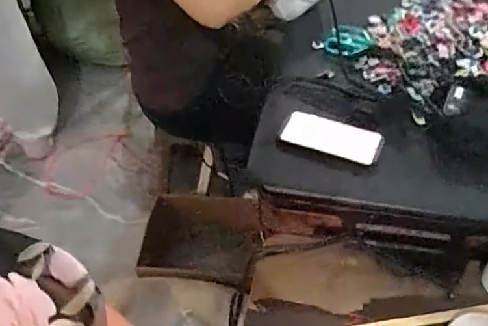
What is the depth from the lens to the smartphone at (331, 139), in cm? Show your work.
Edges: (284, 124), (380, 152)
Physical size parallel to the image plane ≈ 16.6 cm
Size in the image = √((380 - 284)² + (152 - 124)²) = 100 px
Focal length ≈ 500 px
Depth = focal length · physical size / size in the image = 500 · 16.6 / 100 = 83.0 cm
